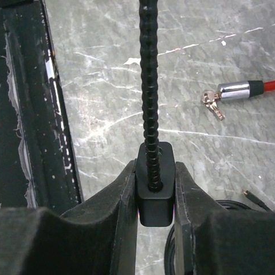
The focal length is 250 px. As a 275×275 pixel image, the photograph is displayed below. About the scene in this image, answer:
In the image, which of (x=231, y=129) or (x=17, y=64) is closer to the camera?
(x=231, y=129)

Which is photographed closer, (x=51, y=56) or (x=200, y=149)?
(x=200, y=149)

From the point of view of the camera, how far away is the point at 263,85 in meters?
0.327

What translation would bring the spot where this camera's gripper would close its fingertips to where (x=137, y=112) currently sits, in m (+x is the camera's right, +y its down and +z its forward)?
(-0.011, -0.056, 0.222)

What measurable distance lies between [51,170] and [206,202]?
33.7 centimetres

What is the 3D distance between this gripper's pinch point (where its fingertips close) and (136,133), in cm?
22.0

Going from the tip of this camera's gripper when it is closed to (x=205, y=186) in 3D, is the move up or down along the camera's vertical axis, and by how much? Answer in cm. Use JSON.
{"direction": "down", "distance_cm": 5.1}

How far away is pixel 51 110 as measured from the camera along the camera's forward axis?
0.395 metres

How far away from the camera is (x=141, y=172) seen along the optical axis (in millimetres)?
118

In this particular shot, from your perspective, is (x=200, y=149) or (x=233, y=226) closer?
(x=233, y=226)

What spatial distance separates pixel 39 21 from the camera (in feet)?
1.359

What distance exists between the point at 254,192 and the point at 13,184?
34.8cm

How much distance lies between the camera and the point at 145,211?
11.1 cm

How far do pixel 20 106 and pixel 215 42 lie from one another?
0.312 metres

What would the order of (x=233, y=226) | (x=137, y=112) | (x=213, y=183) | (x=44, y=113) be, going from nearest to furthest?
(x=233, y=226), (x=213, y=183), (x=137, y=112), (x=44, y=113)

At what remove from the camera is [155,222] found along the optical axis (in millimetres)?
114

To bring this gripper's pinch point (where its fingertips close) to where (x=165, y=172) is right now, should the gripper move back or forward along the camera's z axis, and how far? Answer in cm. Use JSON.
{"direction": "back", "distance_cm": 3.3}

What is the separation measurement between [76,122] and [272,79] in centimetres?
29.6

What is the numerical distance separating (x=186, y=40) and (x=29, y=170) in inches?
11.99

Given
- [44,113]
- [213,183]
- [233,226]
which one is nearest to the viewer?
[233,226]

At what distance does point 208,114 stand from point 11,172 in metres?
0.302

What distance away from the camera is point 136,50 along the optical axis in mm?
381

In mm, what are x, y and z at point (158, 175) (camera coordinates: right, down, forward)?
(9, 16, 109)

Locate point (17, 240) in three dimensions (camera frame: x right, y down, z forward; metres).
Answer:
(-0.016, 0.014, 0.036)

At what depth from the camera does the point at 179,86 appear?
363mm

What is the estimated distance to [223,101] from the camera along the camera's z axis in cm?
34.9

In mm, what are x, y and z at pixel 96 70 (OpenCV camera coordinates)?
(-61, -102, 389)
